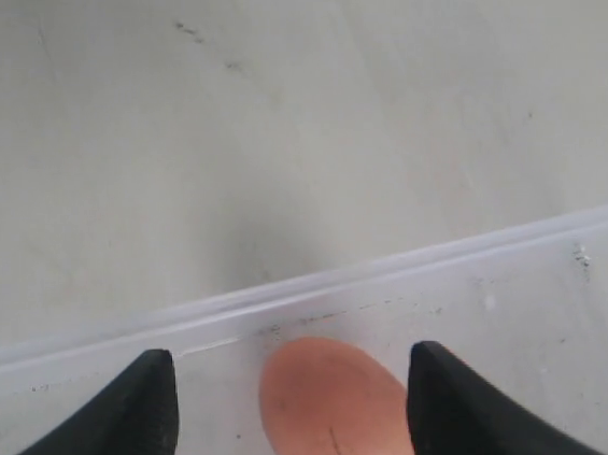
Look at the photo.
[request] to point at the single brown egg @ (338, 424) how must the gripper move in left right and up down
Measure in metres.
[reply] 0.013 metres right, 0.024 metres down.
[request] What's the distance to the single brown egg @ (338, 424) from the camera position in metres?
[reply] Around 0.144 metres.
